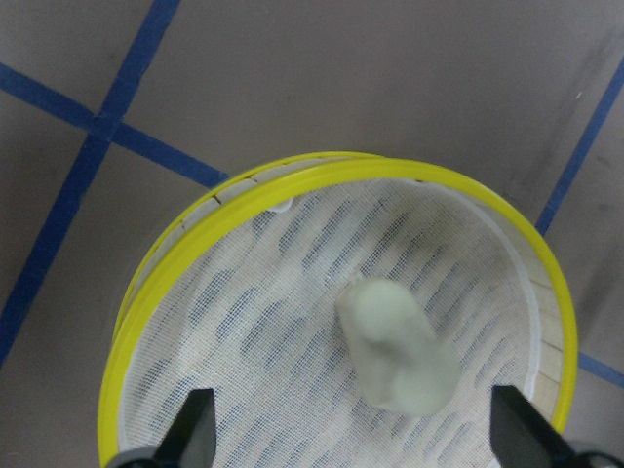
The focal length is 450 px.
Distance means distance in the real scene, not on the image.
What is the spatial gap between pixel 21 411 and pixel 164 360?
0.276 feet

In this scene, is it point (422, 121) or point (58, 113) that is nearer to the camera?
point (58, 113)

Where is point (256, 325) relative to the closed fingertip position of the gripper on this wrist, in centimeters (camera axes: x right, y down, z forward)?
(-4.0, -1.5, 5.3)

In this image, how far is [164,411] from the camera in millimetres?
200

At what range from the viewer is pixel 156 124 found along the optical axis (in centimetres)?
20.9

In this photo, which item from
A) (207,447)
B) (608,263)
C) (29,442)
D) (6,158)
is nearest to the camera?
(207,447)

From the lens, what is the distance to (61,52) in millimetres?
193

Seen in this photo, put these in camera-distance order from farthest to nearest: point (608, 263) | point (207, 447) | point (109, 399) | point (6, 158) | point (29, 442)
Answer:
point (608, 263)
point (29, 442)
point (6, 158)
point (109, 399)
point (207, 447)

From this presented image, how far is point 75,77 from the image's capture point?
0.20 metres

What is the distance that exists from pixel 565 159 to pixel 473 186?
0.12 m

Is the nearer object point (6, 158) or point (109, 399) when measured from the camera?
point (109, 399)

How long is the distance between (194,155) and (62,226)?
0.222 ft

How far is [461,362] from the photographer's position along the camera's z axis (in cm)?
25.0

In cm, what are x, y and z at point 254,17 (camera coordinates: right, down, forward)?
(-2.9, -10.2, 21.3)

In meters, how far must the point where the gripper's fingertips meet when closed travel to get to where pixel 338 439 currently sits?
0.09

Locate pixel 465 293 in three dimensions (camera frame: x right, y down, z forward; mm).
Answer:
(79, 32, 240)

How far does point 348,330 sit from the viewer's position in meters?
0.23

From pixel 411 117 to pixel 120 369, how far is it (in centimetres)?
18.5

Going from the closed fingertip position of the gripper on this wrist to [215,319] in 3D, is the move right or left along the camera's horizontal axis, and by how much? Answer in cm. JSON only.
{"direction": "left", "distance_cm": 5.7}

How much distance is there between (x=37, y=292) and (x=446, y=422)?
0.730 feet

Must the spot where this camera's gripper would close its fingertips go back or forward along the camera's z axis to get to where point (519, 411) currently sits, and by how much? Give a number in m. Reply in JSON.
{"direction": "back", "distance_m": 0.034}

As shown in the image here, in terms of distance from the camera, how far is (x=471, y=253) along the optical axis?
0.23 m

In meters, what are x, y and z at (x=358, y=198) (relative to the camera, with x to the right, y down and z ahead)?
(0.020, -0.016, 0.212)

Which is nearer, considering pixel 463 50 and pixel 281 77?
pixel 281 77

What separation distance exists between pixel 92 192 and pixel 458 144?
19.2 centimetres

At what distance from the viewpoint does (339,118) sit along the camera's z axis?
0.763 ft

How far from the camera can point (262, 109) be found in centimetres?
22.1
